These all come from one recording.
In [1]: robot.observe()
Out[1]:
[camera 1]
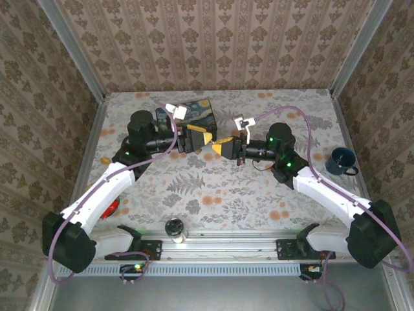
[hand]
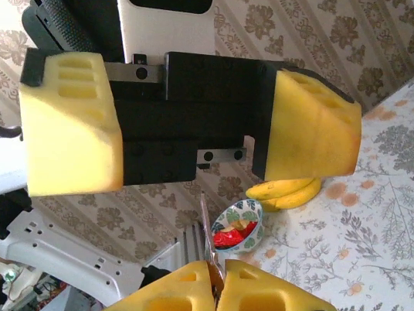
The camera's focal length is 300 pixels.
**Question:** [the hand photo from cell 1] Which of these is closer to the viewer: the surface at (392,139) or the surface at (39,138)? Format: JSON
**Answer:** {"estimate": "surface at (39,138)"}

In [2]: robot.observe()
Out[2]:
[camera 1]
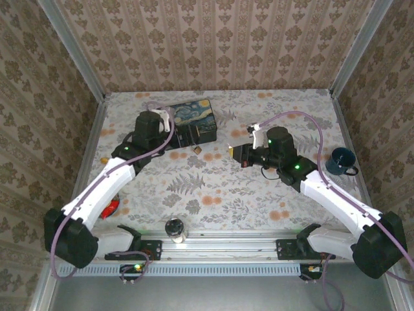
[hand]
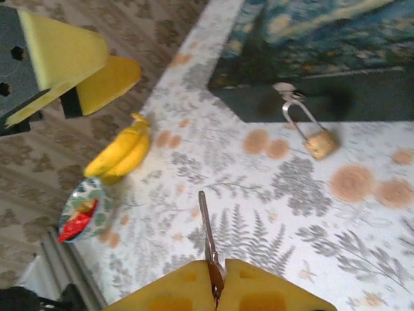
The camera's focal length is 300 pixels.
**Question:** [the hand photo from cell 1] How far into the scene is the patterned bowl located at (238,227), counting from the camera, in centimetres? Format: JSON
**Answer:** {"estimate_cm": 55}

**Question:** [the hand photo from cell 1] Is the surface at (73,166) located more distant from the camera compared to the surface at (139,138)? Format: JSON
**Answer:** {"estimate": false}

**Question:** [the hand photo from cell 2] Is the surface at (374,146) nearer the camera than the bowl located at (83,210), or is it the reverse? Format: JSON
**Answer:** {"estimate": "surface at (374,146)"}

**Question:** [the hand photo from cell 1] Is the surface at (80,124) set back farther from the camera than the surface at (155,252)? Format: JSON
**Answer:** {"estimate": false}

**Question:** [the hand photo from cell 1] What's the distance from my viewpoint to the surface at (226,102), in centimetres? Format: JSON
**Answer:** {"estimate_cm": 15}

